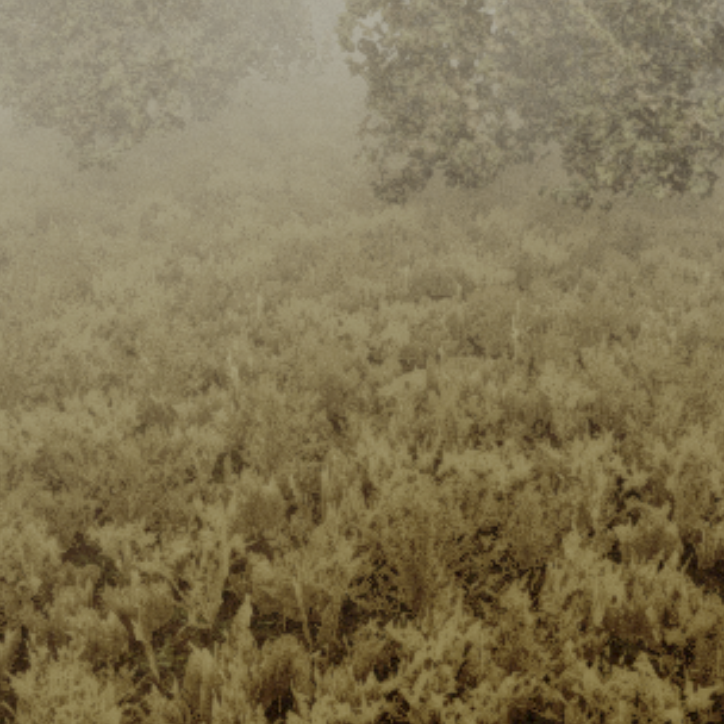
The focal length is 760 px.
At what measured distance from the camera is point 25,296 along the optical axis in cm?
716

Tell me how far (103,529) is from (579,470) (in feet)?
9.84

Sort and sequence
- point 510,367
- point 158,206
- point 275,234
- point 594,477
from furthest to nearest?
point 158,206
point 275,234
point 510,367
point 594,477

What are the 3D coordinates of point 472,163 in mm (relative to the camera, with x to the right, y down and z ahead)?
(1487, -2677, 9832)

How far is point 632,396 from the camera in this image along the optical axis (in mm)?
5877

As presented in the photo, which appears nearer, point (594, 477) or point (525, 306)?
point (594, 477)

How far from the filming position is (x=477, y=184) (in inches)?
406

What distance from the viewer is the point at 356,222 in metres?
8.76

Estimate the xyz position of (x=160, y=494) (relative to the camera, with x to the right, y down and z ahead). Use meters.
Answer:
(-1.24, 0.78, 5.34)

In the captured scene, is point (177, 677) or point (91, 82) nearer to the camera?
point (177, 677)

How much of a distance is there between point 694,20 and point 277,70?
403 inches

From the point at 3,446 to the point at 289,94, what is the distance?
14.5 meters

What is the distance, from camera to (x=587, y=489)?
4888 mm

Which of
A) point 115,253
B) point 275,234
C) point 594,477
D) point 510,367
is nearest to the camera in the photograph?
point 594,477

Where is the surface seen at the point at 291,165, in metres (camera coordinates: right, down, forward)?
(-1.11, -3.18, 12.07)

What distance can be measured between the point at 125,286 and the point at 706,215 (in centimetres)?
758

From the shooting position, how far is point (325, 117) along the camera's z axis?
1521 cm

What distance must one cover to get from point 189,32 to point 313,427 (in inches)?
412

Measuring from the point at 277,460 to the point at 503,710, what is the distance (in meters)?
2.12

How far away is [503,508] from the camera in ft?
16.3

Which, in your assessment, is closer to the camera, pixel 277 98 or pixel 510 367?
pixel 510 367

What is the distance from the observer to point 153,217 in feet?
33.1

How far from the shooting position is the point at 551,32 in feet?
33.9
